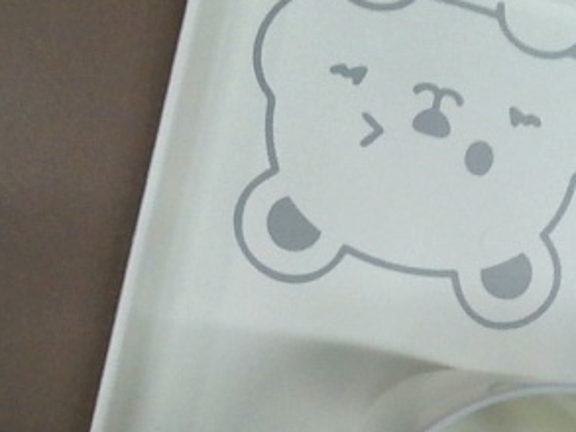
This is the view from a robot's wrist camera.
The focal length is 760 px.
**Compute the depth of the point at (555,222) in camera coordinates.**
Around 8.4in.

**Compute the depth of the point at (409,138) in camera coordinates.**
Around 8.4in.

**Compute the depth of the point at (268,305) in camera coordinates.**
Around 8.2in.

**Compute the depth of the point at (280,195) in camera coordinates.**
Around 8.3in.

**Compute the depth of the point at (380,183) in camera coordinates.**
Around 8.3in.

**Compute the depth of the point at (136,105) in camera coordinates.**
Around 8.4in.

